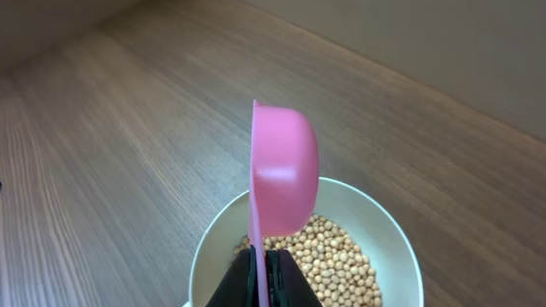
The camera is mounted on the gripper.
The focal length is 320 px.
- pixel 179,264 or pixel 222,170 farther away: Pixel 222,170.
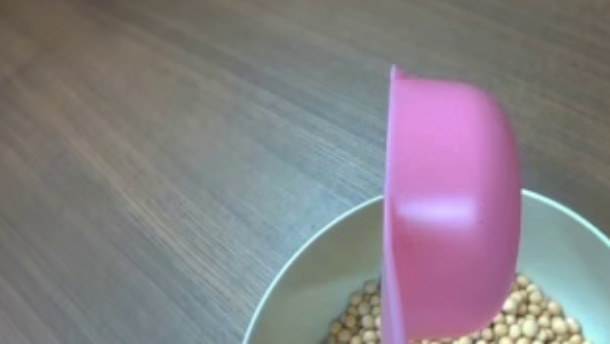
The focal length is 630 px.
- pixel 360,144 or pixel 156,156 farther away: Pixel 156,156.
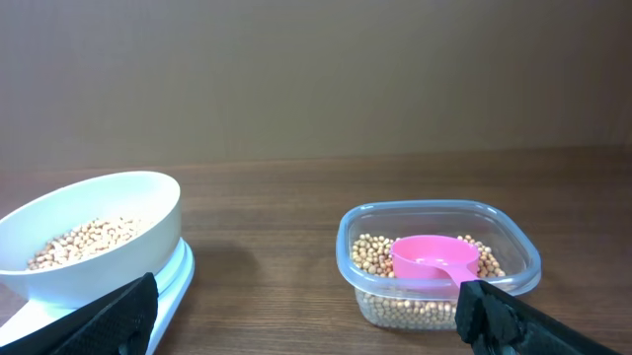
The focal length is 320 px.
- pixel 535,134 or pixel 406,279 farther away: Pixel 535,134.
